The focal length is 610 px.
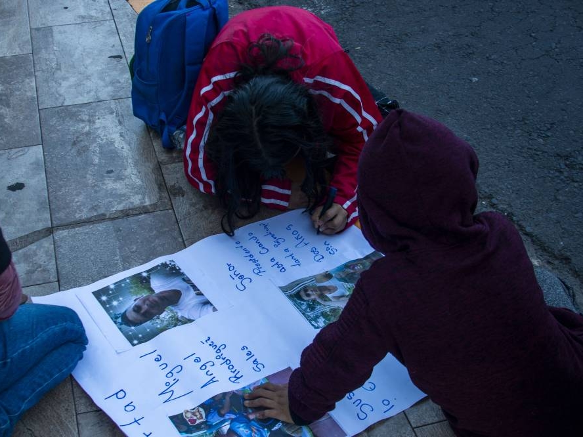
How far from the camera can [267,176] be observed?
1594 millimetres

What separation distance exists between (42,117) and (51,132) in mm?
117

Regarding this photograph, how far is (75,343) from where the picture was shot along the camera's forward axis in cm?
144

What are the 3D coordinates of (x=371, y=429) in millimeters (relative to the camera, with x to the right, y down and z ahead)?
(185, 489, 1407)

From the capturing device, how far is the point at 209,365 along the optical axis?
1473mm

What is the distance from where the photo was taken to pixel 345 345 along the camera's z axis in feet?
3.77

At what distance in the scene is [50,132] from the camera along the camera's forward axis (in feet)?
7.39

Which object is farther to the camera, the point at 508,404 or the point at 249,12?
the point at 249,12

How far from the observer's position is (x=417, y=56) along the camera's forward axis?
9.56 feet

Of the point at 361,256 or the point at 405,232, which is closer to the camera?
the point at 405,232

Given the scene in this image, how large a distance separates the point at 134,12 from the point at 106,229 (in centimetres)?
160

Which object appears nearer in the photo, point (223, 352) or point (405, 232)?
point (405, 232)

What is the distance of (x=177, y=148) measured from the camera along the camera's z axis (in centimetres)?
219

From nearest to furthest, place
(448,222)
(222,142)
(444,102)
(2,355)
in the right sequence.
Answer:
(448,222)
(2,355)
(222,142)
(444,102)

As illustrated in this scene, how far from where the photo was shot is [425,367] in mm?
1105

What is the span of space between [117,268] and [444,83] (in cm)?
173

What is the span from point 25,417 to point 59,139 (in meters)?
1.14

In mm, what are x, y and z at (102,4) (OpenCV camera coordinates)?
(-964, -1095, 3106)

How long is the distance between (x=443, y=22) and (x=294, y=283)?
2073mm

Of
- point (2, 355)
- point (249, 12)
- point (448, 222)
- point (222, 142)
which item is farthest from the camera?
point (249, 12)

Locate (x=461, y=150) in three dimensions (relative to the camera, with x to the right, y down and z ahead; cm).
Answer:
(28, -11, 102)

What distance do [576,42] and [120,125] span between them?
225 centimetres

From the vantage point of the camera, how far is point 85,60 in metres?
2.68
